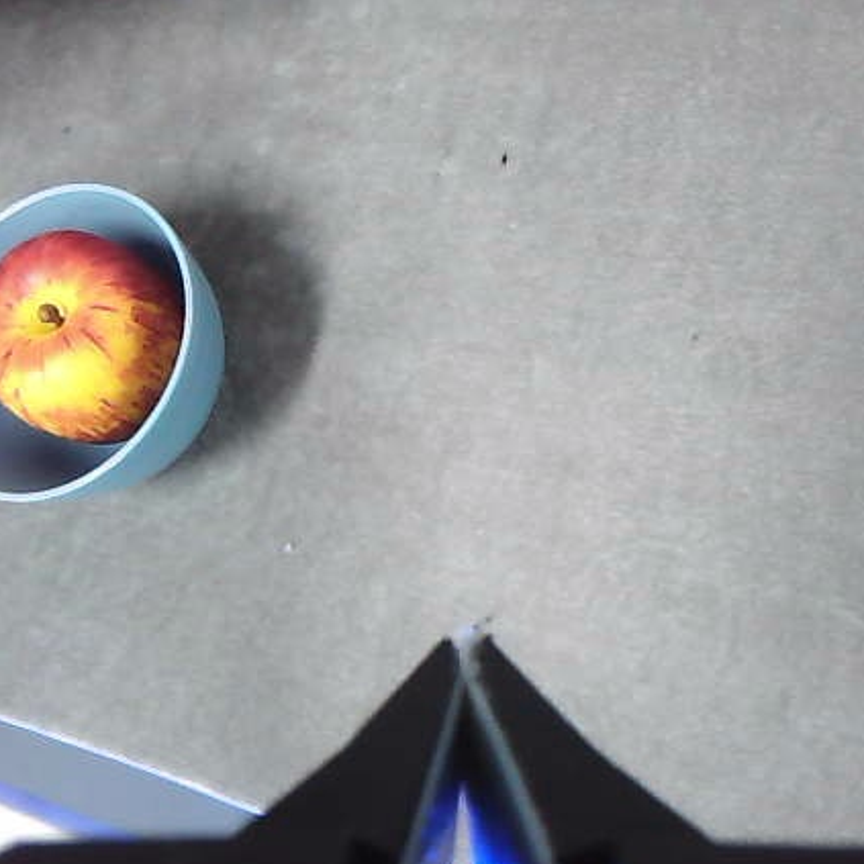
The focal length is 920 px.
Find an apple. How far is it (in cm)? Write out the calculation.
Location: (74, 327)
Opposite edges: (29, 423), (117, 246)
Apparent size = √((117 − 29)² + (423 − 246)²) = 198 px
Actual size ≈ 7.1 cm
Distance = focal length × actual size / apparent size = 920 × 7.1 / 198 = 33.0 cm
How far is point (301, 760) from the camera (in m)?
0.330
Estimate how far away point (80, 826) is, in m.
0.354
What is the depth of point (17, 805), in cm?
36.6
